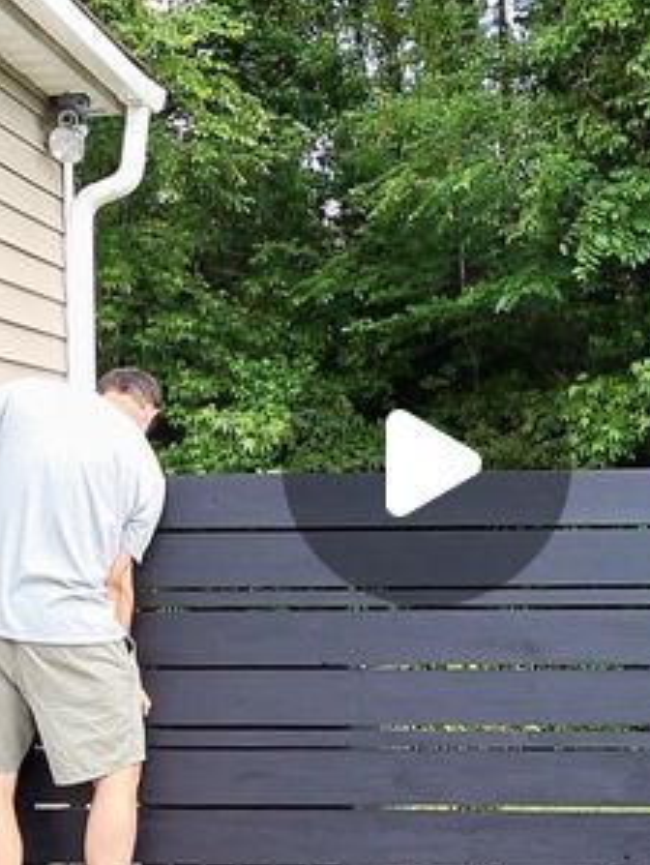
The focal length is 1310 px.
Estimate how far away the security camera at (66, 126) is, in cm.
437.1
